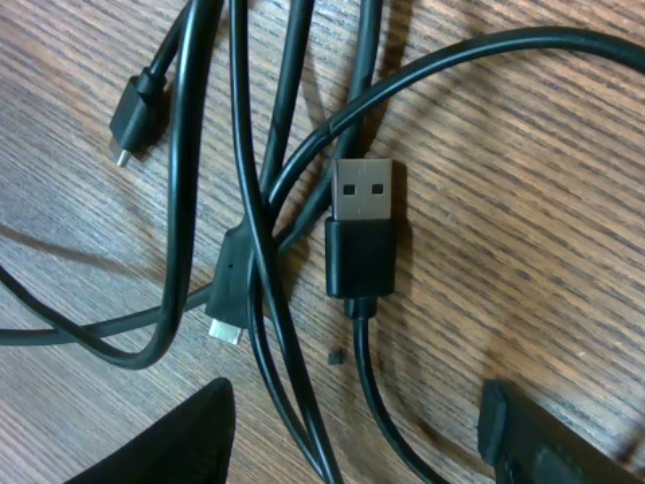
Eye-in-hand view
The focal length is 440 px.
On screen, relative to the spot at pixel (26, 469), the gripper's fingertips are higher.
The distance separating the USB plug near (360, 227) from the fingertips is 4 cm.
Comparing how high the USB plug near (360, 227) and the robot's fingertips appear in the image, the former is higher.
